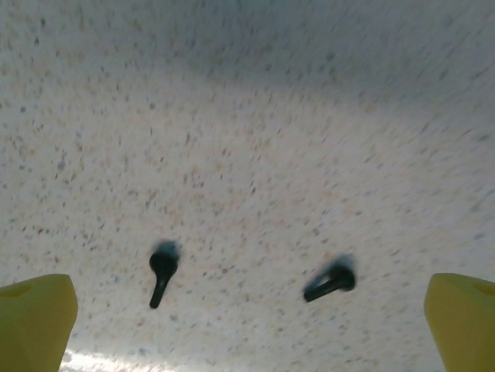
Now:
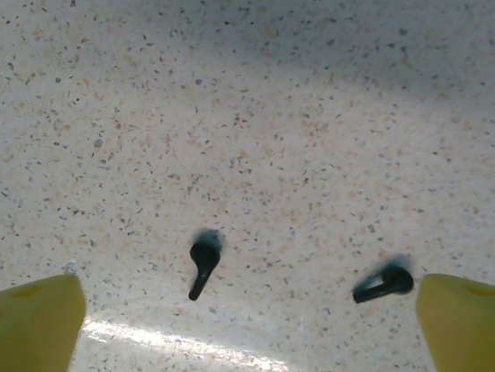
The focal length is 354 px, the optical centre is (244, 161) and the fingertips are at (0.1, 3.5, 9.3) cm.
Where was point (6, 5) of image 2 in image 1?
out of view
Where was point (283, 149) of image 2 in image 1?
[231, 163]
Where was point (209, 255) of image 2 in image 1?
[167, 265]
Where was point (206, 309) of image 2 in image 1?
[167, 317]
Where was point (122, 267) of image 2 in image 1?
[86, 282]
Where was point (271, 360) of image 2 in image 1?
[231, 365]
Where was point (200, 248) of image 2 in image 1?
[158, 258]
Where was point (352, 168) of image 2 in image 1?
[294, 178]
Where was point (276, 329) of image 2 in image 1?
[234, 332]
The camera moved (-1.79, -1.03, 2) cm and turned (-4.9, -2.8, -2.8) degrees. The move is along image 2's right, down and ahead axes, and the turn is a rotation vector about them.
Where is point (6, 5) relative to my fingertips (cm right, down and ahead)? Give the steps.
In image 1: out of view, so can't triangulate
Depth by eye ≈ 18.2 cm
Right of the camera ≈ -12.4 cm
Down from the camera ≈ -8.1 cm
Offset = (right, down, depth) - fingertips = (-12.4, -8.1, 18.2) - (0.1, 3.5, 9.3) = (-12.5, -11.6, 8.9) cm
Would the fingertips close on that exact spot? no
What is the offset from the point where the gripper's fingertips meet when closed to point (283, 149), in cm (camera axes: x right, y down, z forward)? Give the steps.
In image 1: (231, 163)
Lens distortion: small
Without the rotation = (231, 163) rotated by (4.9, 2.8, 2.8) degrees = (249, 132)
Shift in x = 249 - 283 = -34 px
Pixels from centre = 249 - 244 = 5 px
Depth = (focal length × move right - pixels from centre × move ahead) / shift = (354 × (-1.79) - 5 × 2) / (-34) = (-633.66 - 10) / (-34) = -643.66 / (-34) = 18.9 cm
Right of the camera = (x - centre x) × depth / focal length = (283 - 244) × 18.9 / 354 = 2.1 cm
Down from the camera = (y - centre y) × depth / focal length = (149 - 161) × 18.9 / 354 = -0.6 cm
Offset = (right, down, depth) - fingertips = (2.1, -0.6, 18.9) - (0.1, 3.5, 9.3) = (2.0, -4.1, 9.6) cm
Would the fingertips close on that exact spot? no
